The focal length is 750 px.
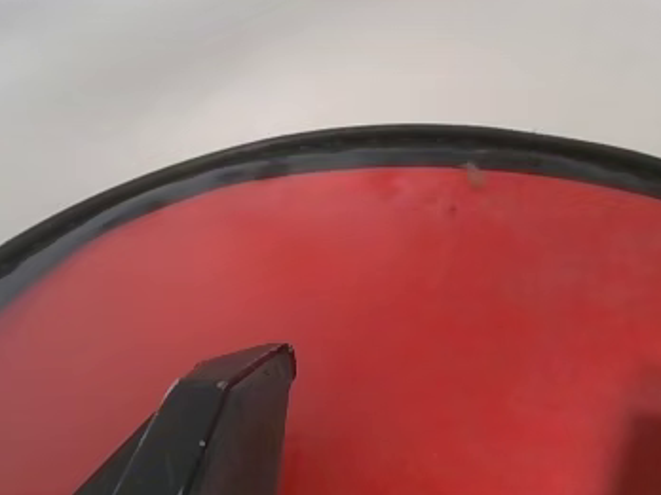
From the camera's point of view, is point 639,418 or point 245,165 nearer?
point 639,418

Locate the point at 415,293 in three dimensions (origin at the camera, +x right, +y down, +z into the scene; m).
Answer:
(0.016, 0.008, 0.137)

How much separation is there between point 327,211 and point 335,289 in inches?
1.11

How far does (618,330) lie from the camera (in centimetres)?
12.1

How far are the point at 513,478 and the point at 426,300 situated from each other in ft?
0.14

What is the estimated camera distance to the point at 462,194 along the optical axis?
0.538ft

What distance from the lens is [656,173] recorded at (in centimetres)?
16.0

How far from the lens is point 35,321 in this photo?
0.15 meters

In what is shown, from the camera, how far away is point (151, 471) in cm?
6.8

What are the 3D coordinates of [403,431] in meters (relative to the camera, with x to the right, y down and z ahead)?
(0.011, 0.027, 0.109)

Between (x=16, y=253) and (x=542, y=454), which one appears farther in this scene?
(x=16, y=253)

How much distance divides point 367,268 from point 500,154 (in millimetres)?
51

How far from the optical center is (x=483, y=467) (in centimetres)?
10.4

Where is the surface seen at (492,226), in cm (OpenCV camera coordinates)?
(3.3, -0.4, 15.2)

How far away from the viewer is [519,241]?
0.15m

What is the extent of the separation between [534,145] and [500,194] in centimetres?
2.0

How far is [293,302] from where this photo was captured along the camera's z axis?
5.55 inches

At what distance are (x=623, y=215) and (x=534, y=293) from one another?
0.03 meters

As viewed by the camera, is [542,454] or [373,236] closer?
[542,454]

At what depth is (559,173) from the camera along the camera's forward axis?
165 millimetres

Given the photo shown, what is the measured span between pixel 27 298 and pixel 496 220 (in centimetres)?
9.6
